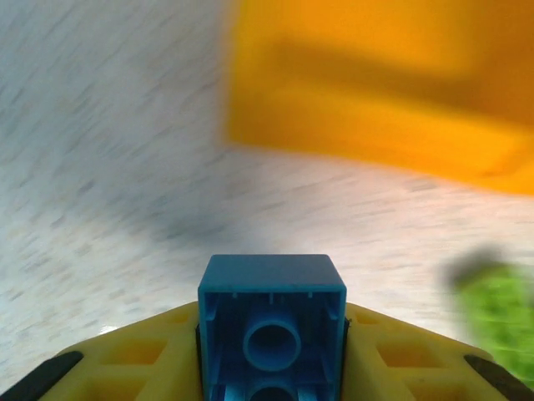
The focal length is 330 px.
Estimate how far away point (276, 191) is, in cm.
14.5
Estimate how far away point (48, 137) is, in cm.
13.2
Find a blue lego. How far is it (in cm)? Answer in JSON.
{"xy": [271, 309], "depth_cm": 7.6}
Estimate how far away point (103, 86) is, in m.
0.133
